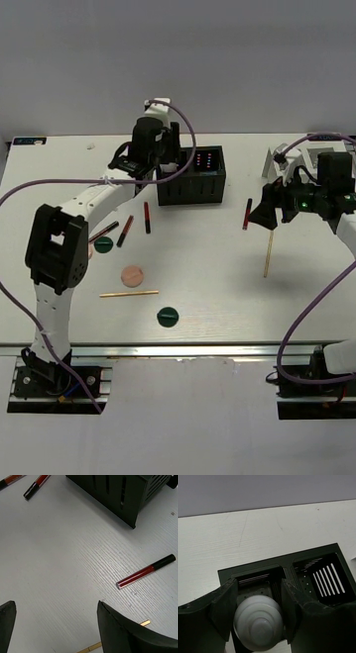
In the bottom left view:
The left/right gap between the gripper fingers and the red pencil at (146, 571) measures 14.7 centimeters to the right.
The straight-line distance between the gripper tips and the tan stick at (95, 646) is 19.7 centimeters.
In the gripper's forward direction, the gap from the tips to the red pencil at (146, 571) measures 13.2 centimeters.
